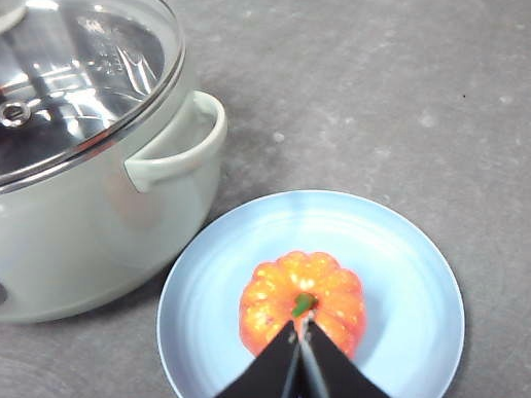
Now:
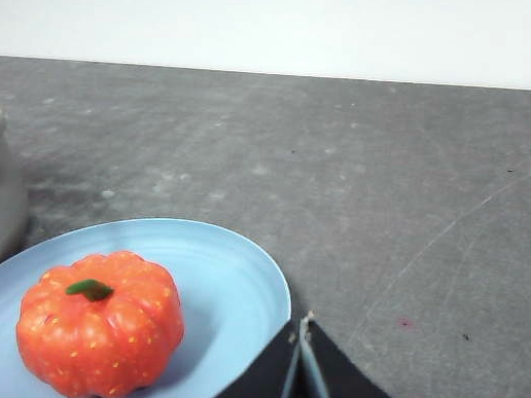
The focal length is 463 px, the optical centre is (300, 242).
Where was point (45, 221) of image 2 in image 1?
[228, 167]
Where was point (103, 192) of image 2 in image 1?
[274, 135]
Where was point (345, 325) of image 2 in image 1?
[507, 337]
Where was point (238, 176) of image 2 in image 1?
[404, 127]
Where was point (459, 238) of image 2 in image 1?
out of view
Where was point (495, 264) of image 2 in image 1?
out of view
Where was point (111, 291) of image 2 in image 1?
[317, 301]
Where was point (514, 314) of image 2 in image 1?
out of view
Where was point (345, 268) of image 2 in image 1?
[512, 269]
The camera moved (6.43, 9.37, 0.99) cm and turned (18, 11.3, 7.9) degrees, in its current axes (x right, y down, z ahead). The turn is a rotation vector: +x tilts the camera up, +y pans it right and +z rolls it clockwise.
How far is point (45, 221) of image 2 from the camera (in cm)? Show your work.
Match in image 1: (228, 167)
Lens distortion: small
Without the rotation = (228, 167) rotated by (-18, -11.3, -7.9) degrees = (129, 332)
Disparity in y = 332 − 221 = 111 px
Pixels from centre = 332 − 242 = 90 px
Depth = (focal length × move down − pixels from centre × move ahead) ÷ disparity = (463 × 9.37 − 90 × 0.99) ÷ 111 = (4338.31 − 89.1) ÷ 111 = 4249.21 ÷ 111 = 38.3 cm
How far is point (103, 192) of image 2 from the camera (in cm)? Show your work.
Match in image 1: (274, 135)
Lens distortion: small
Without the rotation = (274, 135) rotated by (-18, -11.3, -7.9) degrees = (177, 292)
Disparity in y = 292 − 192 = 100 px
Pixels from centre = 292 − 242 = 50 px
Depth = (focal length × move down − pixels from centre × move ahead) ÷ disparity = (463 × 9.37 − 50 × 0.99) ÷ 100 = (4338.31 − 49.5) ÷ 100 = 4288.81 ÷ 100 = 42.9 cm
